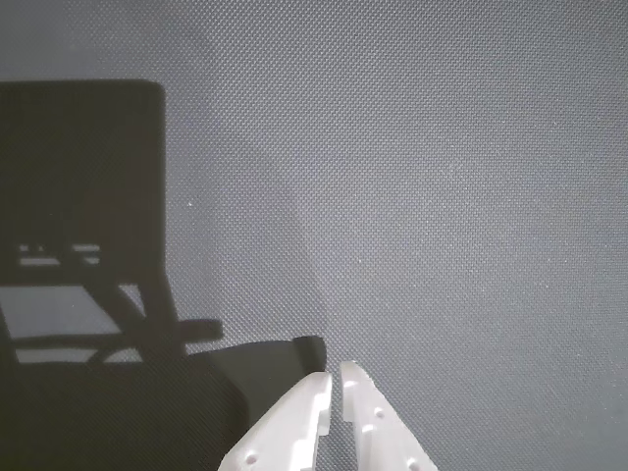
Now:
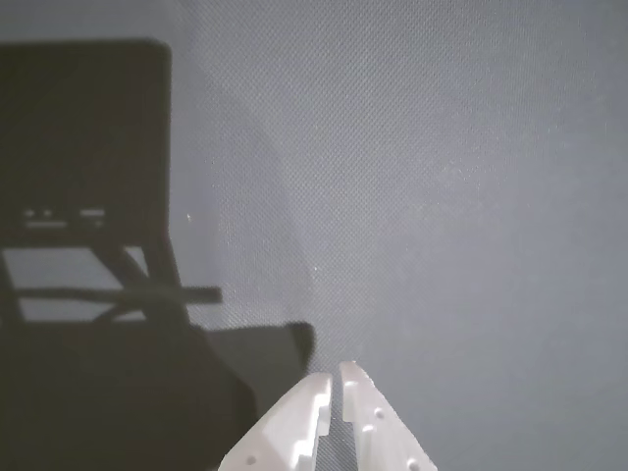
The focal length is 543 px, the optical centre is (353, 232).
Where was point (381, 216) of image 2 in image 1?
[385, 225]
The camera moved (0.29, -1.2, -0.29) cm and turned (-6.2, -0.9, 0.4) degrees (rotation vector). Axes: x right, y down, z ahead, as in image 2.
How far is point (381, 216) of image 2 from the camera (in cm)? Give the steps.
Match in image 1: (385, 225)
Lens distortion: small
Corrected for the turn = (385, 225) rotated by (6.2, 0.9, -0.4) degrees = (394, 166)
Shift in y = 166 - 216 = -50 px
Pixels from centre = 166 - 232 = -66 px
Depth = (focal length * move down - pixels from centre * move ahead) / shift = (543 * (-1.2) - (-66) * (-0.29)) / (-50) = (-651.6 - 19.14) / (-50) = -670.74 / (-50) = 13.4 cm
